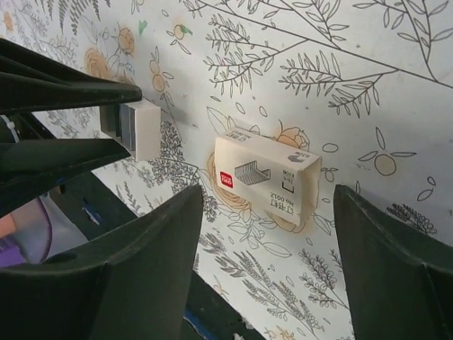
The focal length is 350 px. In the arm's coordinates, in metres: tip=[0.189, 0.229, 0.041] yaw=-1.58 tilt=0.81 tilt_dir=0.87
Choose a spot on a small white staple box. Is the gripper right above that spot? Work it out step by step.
Small white staple box: pixel (271, 174)
Going straight down, the gripper lands at: (287, 181)
Gap right in the picture ≈ -0.009 m
Gap up in the picture ≈ 0.000 m
Picture right, in the arm's axes = (cos(yaw), sin(yaw)) = (cos(-1.58), sin(-1.58)) = (-0.009, -1.000)
Picture up, in the arm's axes = (-sin(yaw), cos(yaw)) = (1.000, -0.009)
Move = gap right × picture right + gap up × picture up = -0.009 × (-0.009, -1.000) + 0.000 × (1.000, -0.009) = (0.000, 0.009) m
New position = tip + move = (0.189, 0.229) + (0.000, 0.009) = (0.189, 0.238) m
Length of the move = √(0.000² + 0.009²) = 0.009 m
Lined up (within 0.02 m)? 0.009 < 0.02, so yes
